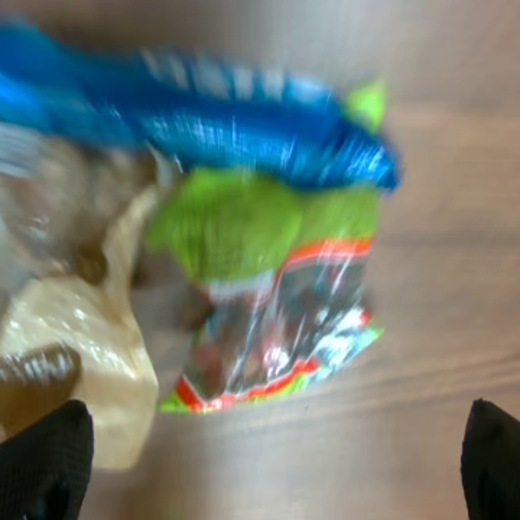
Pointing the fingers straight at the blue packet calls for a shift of 1.8 centimetres left and 4.0 centimetres up.
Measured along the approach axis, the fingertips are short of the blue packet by 13.5 centimetres.
